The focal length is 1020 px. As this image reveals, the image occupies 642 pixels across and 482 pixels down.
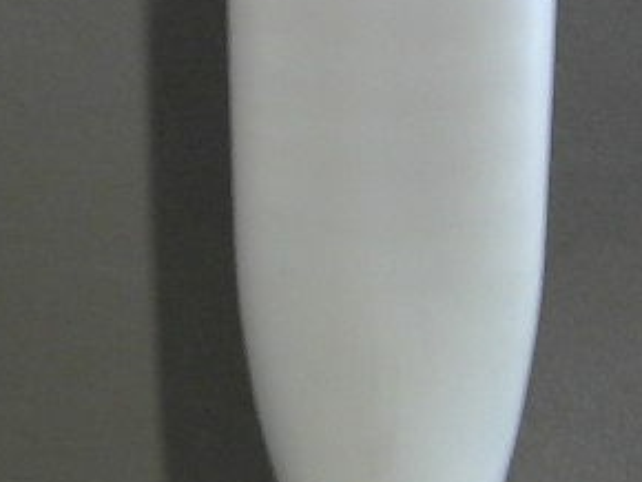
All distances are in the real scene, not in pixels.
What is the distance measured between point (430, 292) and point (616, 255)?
10.9cm

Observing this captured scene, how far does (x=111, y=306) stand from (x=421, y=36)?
12.0 centimetres

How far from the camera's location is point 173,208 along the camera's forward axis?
7.83 inches

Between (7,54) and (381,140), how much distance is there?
0.12 meters

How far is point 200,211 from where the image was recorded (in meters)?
0.20

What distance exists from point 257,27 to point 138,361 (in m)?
0.11

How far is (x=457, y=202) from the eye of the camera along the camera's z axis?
10.1 cm

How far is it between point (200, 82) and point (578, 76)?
7.3 cm

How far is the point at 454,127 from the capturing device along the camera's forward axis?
100 millimetres

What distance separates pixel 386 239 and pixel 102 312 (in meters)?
0.11

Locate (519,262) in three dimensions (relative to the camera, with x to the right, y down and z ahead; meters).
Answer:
(0.020, 0.002, 0.105)

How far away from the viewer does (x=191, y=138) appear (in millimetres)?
197

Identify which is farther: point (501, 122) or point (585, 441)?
point (585, 441)

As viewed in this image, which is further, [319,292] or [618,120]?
[618,120]

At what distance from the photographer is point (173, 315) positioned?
202 mm

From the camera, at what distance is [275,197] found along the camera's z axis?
4.04 inches

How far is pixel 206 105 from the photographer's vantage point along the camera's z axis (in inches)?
7.71

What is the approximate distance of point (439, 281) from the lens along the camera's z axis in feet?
0.33

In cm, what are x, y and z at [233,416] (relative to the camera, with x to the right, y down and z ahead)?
(-1.7, 3.5, 20.5)

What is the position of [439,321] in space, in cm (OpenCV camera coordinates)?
(1.2, 0.8, 10.1)

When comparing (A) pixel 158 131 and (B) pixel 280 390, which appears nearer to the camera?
(B) pixel 280 390
